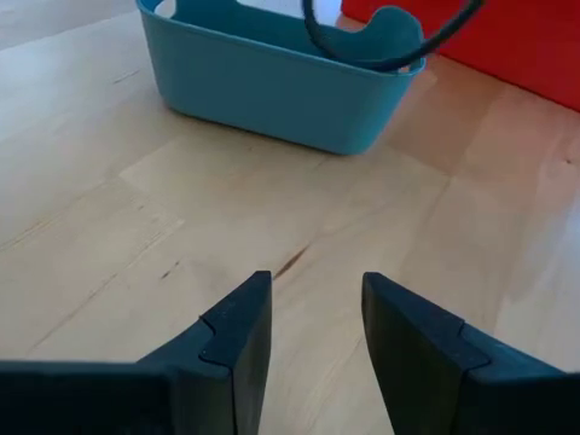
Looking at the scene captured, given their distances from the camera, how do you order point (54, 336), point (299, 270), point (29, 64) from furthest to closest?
point (29, 64) → point (299, 270) → point (54, 336)

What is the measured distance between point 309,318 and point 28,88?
21.3 cm

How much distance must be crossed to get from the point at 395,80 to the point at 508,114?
6.87 inches

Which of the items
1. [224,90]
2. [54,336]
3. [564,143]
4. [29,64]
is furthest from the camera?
[564,143]

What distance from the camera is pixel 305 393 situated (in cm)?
14.3

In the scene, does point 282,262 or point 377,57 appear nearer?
point 282,262

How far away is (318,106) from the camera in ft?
0.689

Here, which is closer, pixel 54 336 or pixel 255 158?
pixel 54 336

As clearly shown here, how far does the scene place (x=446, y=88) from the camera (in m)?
0.327

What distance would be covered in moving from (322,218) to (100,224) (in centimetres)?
10.7

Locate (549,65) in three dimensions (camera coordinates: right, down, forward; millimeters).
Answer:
(215, -126, 336)

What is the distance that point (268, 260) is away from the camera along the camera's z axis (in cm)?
17.9

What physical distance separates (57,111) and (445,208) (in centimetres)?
22.9

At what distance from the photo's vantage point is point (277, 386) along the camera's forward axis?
0.143 metres

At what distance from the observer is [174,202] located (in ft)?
0.624

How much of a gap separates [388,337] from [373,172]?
6.45 inches

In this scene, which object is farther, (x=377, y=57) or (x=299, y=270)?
(x=377, y=57)

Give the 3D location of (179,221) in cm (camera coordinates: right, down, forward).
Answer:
(-5.3, 0.2, 18.3)

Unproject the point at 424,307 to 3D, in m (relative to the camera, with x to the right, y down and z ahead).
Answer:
(0.027, 0.018, 0.081)

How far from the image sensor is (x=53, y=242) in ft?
0.531

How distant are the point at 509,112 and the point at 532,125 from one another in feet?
0.063

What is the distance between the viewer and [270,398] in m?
0.139

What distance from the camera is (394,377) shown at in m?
0.081
